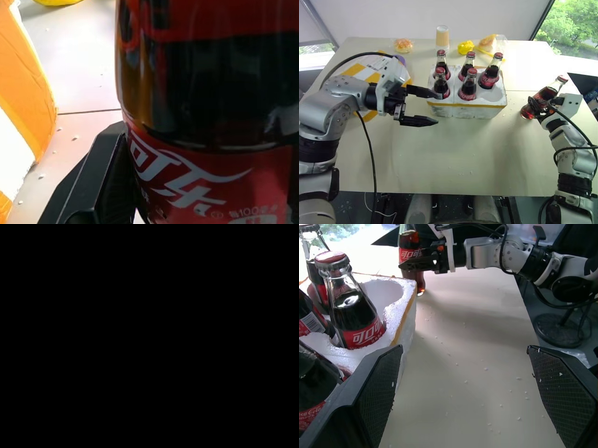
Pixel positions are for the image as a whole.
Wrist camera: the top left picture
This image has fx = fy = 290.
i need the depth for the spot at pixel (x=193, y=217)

6.1 cm

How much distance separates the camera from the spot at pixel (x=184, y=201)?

6.1 cm

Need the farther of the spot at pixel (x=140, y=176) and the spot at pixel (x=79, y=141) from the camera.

the spot at pixel (x=79, y=141)

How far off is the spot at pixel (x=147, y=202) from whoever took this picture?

6.9 cm

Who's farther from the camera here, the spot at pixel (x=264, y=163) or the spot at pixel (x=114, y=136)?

the spot at pixel (x=114, y=136)

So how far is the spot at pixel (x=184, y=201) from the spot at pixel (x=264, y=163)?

1.8 cm

